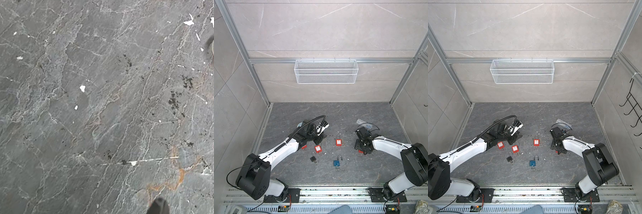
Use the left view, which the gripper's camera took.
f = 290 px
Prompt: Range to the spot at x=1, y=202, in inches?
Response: 10.8 inches

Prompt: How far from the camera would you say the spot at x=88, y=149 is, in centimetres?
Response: 26.3 centimetres

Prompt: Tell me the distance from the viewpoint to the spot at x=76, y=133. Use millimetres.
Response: 271 millimetres

